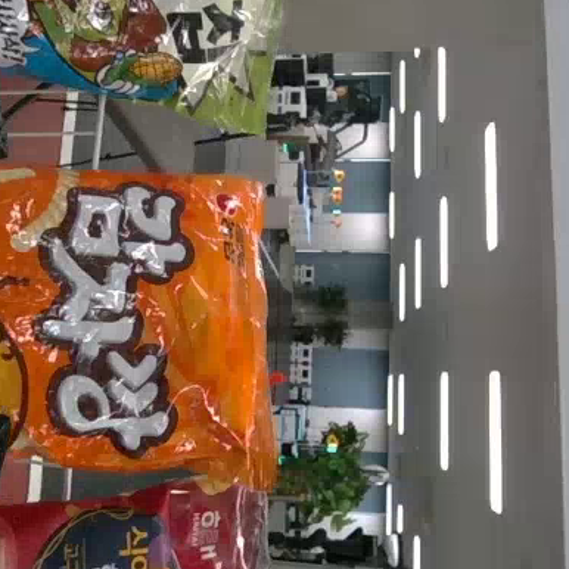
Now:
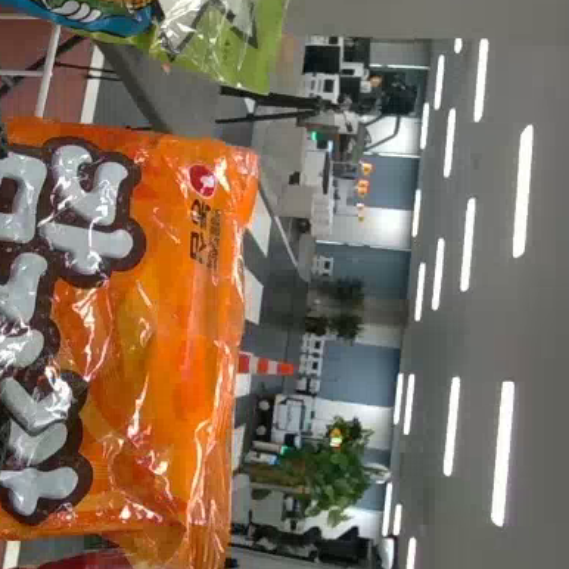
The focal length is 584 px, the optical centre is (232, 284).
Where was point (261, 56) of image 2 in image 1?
[257, 106]
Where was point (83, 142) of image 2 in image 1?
[141, 184]
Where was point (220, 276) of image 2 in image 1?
[247, 271]
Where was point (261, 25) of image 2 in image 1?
[255, 83]
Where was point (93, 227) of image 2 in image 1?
[157, 242]
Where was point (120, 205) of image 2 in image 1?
[173, 226]
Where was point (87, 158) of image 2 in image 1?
[146, 195]
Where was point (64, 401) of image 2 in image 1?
[152, 366]
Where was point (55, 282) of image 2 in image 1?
[137, 282]
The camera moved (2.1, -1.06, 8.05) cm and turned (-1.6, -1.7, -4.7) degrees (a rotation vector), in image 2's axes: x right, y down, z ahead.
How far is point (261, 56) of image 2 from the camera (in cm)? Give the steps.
Same point in image 1: (257, 106)
Lens distortion: small
With the camera's turn undone = (257, 106) rotated by (1.6, 1.7, 4.7) degrees = (290, 91)
Shift in y = 91 − 56 = 35 px
Pixels from centre = 91 − 284 = -193 px
Depth = (focal length × move down − pixels from centre × move ahead) / shift = (584 × (-1.06) − (-193) × 8.05) / 35 = (-619.04 − (-1553.65)) / 35 = 934.61 / 35 = 26.7 cm
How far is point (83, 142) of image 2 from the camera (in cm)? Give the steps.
Same point in image 1: (141, 184)
Lens distortion: small
With the camera's turn undone = (141, 184) rotated by (1.6, 1.7, 4.7) degrees = (167, 161)
Shift in x = 167 − 83 = 84 px
Pixels from centre = 167 − 232 = -65 px
Depth = (focal length × move right − pixels from centre × move ahead) / shift = (584 × 2.1 − (-65) × 8.05) / 84 = (1226.4 − (-523.25)) / 84 = 1749.65 / 84 = 20.8 cm
